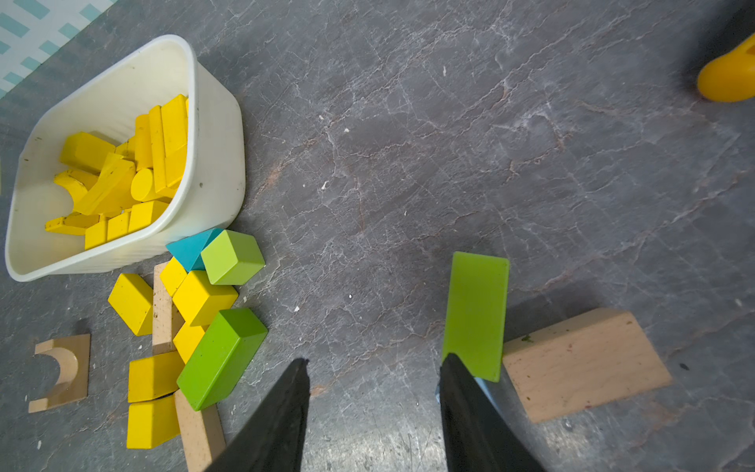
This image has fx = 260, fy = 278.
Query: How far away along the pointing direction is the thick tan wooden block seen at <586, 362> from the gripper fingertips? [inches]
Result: 0.8 in
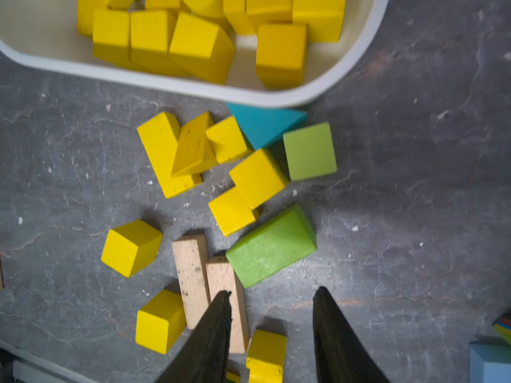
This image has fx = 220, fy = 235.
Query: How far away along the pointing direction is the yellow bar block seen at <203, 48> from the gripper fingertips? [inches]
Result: 4.0 in
